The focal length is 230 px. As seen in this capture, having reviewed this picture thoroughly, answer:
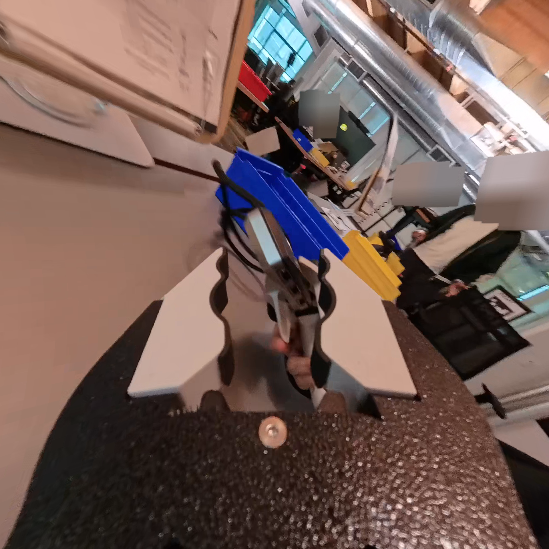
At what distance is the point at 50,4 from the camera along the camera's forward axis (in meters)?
0.18

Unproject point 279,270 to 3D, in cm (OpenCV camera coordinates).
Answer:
(0.4, -0.3, 15.4)

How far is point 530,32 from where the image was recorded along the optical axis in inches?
103.74

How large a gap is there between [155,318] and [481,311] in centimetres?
193.3

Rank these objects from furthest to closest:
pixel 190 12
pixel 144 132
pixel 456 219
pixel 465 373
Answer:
pixel 456 219 > pixel 465 373 > pixel 144 132 > pixel 190 12

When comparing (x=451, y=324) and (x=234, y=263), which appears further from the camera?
(x=451, y=324)

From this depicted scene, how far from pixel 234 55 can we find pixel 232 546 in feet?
1.59

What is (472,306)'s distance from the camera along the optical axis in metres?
1.48

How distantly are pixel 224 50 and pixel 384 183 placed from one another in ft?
4.02

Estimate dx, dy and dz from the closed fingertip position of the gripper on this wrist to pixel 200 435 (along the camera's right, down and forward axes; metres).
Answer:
(-0.016, 0.049, -0.103)

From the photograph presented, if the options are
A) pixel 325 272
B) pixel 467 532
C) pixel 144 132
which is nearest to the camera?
pixel 467 532

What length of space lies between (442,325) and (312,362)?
182.8cm

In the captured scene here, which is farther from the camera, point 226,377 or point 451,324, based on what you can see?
point 451,324

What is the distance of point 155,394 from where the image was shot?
61mm

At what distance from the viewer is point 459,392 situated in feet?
0.20

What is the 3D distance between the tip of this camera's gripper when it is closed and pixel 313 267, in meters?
0.06

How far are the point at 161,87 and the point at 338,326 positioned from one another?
1.135 feet

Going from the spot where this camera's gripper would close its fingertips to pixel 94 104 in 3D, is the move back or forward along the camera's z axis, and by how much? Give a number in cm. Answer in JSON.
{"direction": "forward", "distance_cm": 21.1}

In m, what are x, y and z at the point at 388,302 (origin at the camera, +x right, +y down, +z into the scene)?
(0.046, 0.011, 0.092)

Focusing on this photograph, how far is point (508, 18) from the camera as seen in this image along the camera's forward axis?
2.71 metres

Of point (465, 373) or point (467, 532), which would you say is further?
point (465, 373)

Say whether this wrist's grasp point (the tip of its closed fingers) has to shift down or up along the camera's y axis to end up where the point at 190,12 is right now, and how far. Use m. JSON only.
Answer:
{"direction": "up", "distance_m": 0.295}

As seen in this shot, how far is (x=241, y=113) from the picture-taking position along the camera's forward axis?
493.2 centimetres

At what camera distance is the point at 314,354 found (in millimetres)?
77

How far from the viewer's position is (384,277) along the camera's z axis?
2.587 ft

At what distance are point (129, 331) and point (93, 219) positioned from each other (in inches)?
9.36

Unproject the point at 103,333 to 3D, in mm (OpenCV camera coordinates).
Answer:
(-142, 49, 191)
